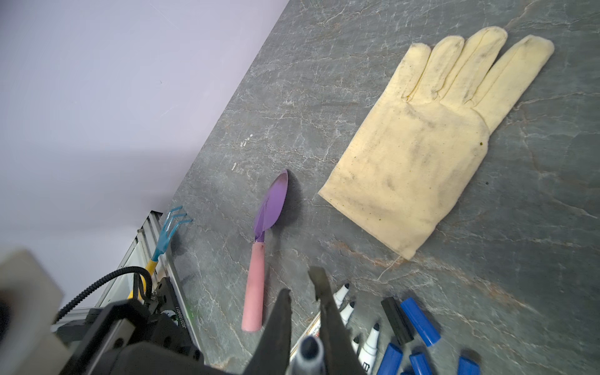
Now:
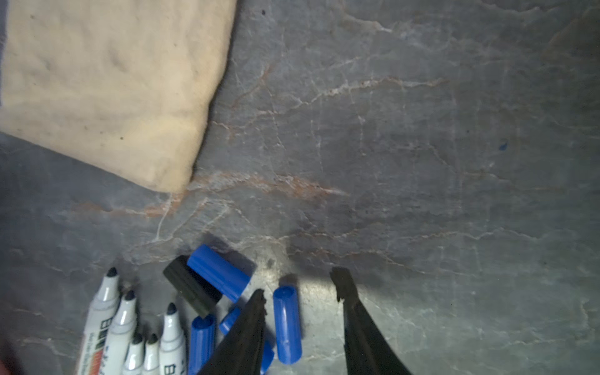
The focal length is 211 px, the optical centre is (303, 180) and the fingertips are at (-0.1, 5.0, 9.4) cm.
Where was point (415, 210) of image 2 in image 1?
out of view
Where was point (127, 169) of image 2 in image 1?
[381, 236]
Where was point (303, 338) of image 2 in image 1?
out of view
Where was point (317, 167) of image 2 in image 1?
[514, 284]
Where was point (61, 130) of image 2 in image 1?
[349, 206]
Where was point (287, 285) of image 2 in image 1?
[470, 359]
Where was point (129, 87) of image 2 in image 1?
[392, 197]
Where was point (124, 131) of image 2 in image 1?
[382, 217]
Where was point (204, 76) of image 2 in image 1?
[444, 207]
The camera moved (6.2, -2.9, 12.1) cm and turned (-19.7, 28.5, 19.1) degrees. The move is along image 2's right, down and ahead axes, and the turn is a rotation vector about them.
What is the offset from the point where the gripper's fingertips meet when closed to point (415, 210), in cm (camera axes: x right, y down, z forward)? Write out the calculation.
In image 1: out of view, so can't triangulate
Estimated depth ~ 10.9 cm
Right of the camera = (x - centre x) * depth / focal length = (415 - 303) * 10.9 / 211 = 5.8 cm
Down from the camera = (y - centre y) * depth / focal length = (210 - 180) * 10.9 / 211 = 1.5 cm
Offset = (right, down, depth) - fingertips = (5.8, 1.5, 10.9) - (-0.1, 5.0, 9.4) = (5.9, -3.5, 1.5) cm
Would closing now pinch that exact spot? no
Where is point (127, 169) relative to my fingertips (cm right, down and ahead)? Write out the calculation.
In image 1: (381, 236)
Lens distortion: small
Corrected for the turn = (381, 236) rotated by (19.7, -28.5, -19.1) degrees = (274, 152)
Parallax in x = 274 - 127 = 147 px
Pixels from centre = 274 - 303 = -29 px
Depth = (focal length * move right - pixels from centre * move ahead) / parallax = (211 * 6.2 - (-29) * 12.1) / 147 = (1308.2 - (-350.9)) / 147 = 1659.1 / 147 = 11.3 cm
Right of the camera = (x - centre x) * depth / focal length = (127 - 303) * 11.3 / 211 = -9.4 cm
Down from the camera = (y - centre y) * depth / focal length = (169 - 180) * 11.3 / 211 = -0.6 cm
Offset = (right, down, depth) - fingertips = (-9.4, -0.6, 11.3) - (-0.1, 5.0, 9.4) = (-9.3, -5.6, 1.9) cm
Would closing now pinch that exact spot? no
